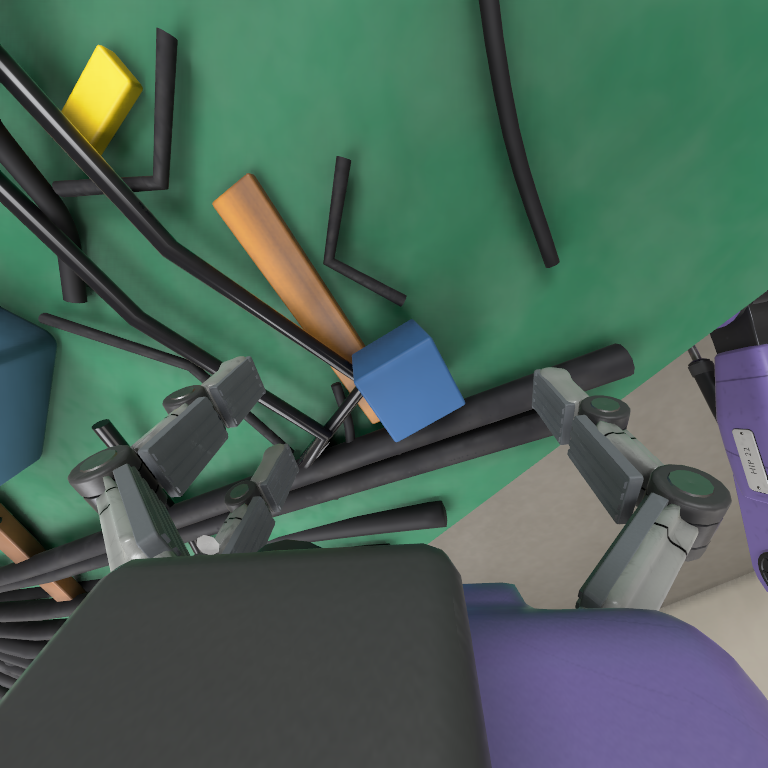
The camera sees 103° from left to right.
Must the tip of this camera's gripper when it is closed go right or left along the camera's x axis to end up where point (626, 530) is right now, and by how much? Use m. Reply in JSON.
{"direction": "right", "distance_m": 0.049}

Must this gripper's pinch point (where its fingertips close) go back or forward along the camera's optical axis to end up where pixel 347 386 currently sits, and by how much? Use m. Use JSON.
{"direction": "forward", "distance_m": 0.077}

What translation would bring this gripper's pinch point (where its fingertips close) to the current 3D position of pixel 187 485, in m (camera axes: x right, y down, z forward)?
(-0.072, 0.023, -0.054)

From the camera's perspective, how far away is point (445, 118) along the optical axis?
157 millimetres

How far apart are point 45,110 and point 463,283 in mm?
229

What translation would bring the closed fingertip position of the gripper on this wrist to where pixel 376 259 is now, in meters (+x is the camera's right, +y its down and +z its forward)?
(-0.012, -0.089, 0.039)

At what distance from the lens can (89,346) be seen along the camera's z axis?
235mm

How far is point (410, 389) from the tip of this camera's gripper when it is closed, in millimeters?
24

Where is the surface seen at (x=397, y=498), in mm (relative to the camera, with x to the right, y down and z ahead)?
(13, 113, 300)

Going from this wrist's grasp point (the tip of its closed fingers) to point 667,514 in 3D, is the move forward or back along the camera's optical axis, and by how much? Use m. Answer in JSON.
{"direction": "back", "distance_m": 0.081}

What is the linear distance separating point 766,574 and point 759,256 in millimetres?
569

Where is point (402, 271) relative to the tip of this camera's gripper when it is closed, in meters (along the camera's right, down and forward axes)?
(0.005, -0.082, 0.041)

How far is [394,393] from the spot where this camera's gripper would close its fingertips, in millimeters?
22

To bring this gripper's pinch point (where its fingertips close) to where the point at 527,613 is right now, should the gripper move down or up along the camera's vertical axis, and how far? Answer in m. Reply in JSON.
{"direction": "down", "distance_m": 0.019}

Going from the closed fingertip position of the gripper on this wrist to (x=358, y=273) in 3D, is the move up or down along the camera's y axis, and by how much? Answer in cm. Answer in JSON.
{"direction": "up", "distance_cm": 7.7}

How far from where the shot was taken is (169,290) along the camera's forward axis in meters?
0.210

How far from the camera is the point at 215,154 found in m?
0.170

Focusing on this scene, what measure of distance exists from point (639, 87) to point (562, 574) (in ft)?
6.701

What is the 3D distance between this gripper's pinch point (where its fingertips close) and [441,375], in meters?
0.036

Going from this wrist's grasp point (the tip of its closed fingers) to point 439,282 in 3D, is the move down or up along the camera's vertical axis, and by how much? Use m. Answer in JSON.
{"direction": "up", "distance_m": 0.076}
